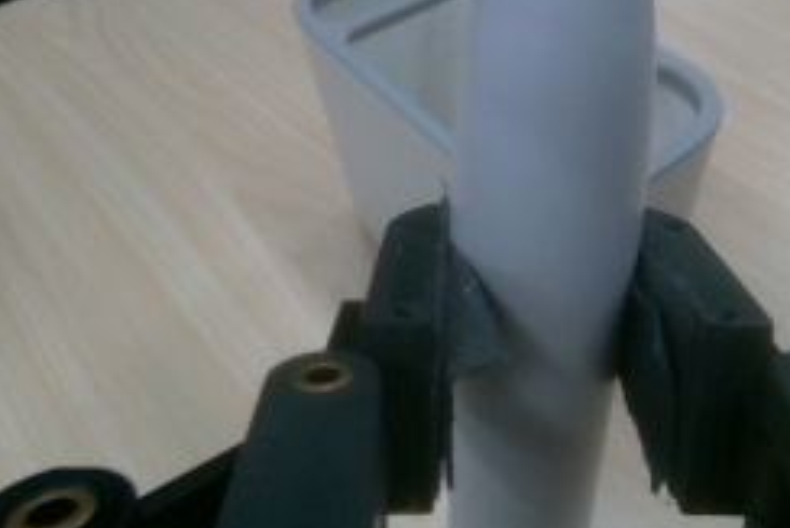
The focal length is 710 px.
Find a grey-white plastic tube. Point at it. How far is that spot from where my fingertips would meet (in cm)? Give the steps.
Where the fingertips would meet: pixel (523, 267), depth ≈ 11.2 cm
Grey-white plastic tube: pixel (548, 192), depth ≈ 8.2 cm
Ahead = object depth - fingertip depth = 8.2 - 11.2 = -3.0 cm
Right of the fingertips ≈ 0.1 cm
Down from the fingertips ≈ -1.1 cm
Straight-line distance = √(ahead² + right² + down²) = √((-3.0)² + 0.1² + (-1.1)²) = 3.2 cm
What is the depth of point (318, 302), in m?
0.30
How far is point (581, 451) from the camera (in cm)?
10.3
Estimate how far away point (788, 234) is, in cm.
31.1
